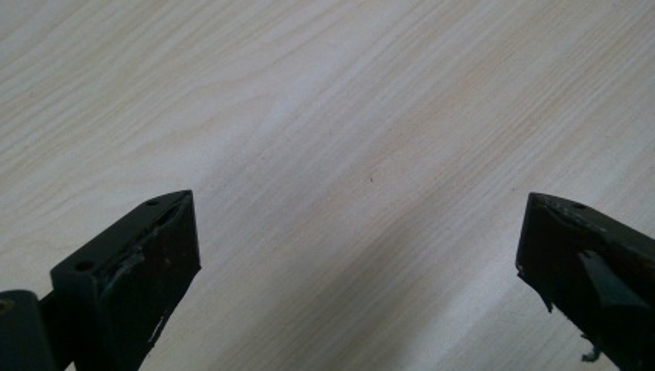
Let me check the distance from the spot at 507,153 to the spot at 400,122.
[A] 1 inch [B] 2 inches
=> B
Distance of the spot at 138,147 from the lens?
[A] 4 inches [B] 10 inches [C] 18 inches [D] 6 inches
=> D
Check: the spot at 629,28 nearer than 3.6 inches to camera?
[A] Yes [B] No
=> B
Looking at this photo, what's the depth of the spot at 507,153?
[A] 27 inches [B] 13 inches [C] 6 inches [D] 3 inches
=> C
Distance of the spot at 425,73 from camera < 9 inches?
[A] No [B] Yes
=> B
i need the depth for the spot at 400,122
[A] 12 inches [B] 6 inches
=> B
